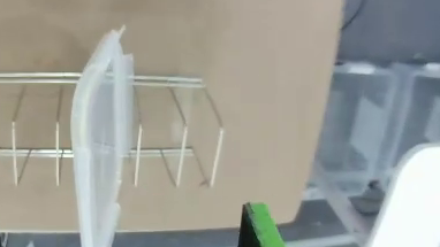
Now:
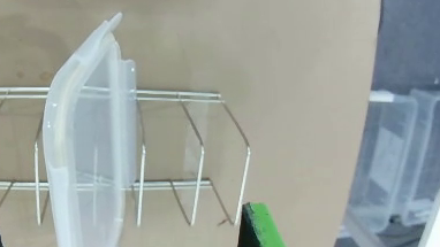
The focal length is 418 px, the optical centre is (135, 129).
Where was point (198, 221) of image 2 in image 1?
[182, 182]
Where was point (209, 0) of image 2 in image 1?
[194, 4]
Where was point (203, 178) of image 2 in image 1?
[186, 147]
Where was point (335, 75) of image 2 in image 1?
[300, 66]
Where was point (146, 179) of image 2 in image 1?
[141, 148]
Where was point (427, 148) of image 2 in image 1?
[407, 119]
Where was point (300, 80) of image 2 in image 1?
[269, 70]
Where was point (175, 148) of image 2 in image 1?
[164, 123]
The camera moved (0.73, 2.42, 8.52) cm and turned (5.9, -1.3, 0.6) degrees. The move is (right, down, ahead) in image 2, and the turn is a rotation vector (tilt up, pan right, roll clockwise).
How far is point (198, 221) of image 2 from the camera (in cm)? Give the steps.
Same point in image 1: (182, 182)
Lens distortion: small
Without the rotation = (182, 182) rotated by (-5.9, 1.3, -0.6) degrees = (193, 226)
Disparity in x = 193 - 198 = -5 px, too small to triangulate
Depth ≈ 40.9 cm
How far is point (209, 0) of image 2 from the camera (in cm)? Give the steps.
Same point in image 1: (194, 4)
Lens distortion: too large to triangulate
Depth ≈ 34.2 cm
